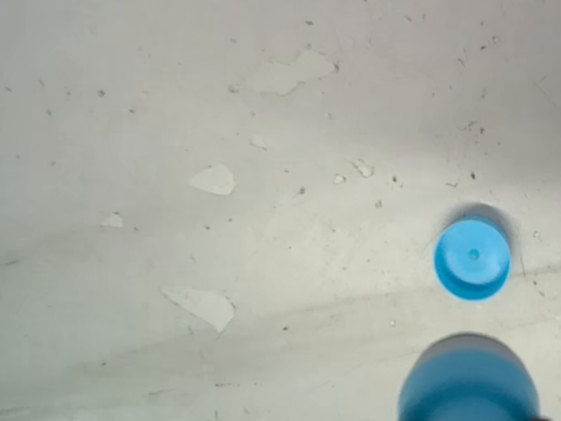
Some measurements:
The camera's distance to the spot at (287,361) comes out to 22.6 centimetres.
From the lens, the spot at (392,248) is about 19.7 centimetres away.
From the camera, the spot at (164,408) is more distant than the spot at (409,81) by 7.5 centimetres.
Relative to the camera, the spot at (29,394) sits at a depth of 28.2 centimetres.
